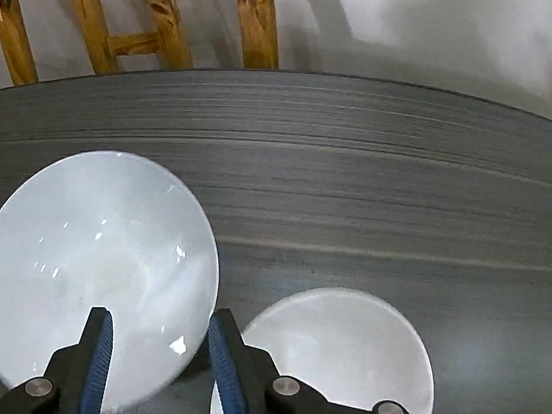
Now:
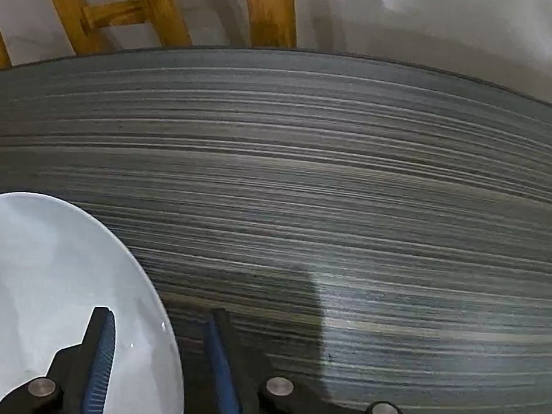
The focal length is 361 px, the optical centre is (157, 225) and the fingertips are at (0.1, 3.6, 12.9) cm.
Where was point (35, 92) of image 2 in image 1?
[68, 100]
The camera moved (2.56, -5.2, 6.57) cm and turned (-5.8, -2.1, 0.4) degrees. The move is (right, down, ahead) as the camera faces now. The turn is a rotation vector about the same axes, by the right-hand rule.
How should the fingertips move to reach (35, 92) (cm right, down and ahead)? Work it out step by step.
Same point in image 1: (68, 100)
Lens distortion: too large to triangulate
Depth ≈ 24.1 cm
Right of the camera ≈ -8.9 cm
Down from the camera ≈ -9.7 cm
Offset = (right, down, depth) - fingertips = (-8.9, -9.7, 24.1) - (0.1, 3.6, 12.9) = (-9.0, -13.3, 11.2) cm
Would closing now pinch that exact spot? no
